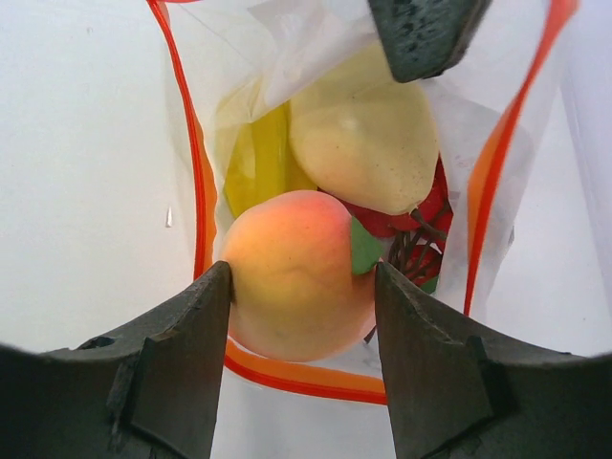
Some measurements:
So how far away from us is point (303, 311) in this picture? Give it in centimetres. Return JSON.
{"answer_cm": 13.9}
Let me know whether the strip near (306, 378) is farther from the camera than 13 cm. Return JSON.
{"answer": true}
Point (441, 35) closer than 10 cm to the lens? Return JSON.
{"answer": true}
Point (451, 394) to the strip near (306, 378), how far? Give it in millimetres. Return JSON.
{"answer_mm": 184}
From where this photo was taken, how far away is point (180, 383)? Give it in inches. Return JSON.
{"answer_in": 3.2}
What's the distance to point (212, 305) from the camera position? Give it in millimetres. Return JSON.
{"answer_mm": 107}
